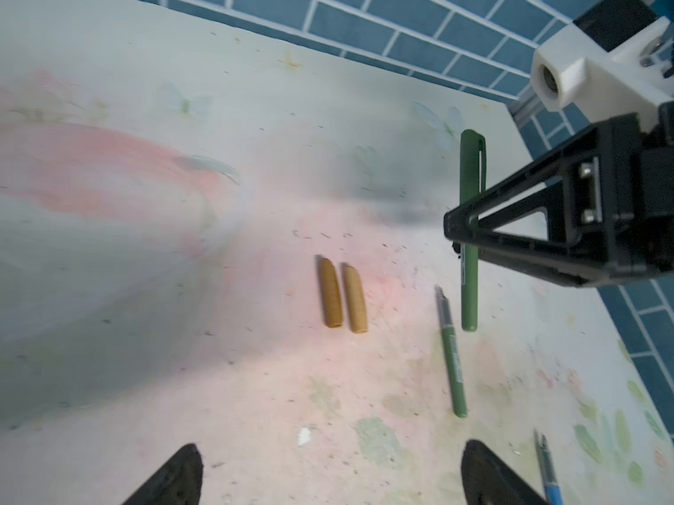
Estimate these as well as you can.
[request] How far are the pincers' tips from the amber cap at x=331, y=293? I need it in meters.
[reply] The amber cap at x=331, y=293 is 0.174 m away.
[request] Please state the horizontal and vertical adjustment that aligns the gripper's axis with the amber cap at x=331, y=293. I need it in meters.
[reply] To center the amber cap at x=331, y=293 on the tool axis, the gripper moves 0.004 m to the right and 0.039 m down.
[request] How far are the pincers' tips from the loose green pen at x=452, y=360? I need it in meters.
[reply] The loose green pen at x=452, y=360 is 0.241 m away.
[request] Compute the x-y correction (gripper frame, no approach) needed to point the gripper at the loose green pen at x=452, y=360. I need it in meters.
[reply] Go 0.126 m to the right and 0.112 m down.
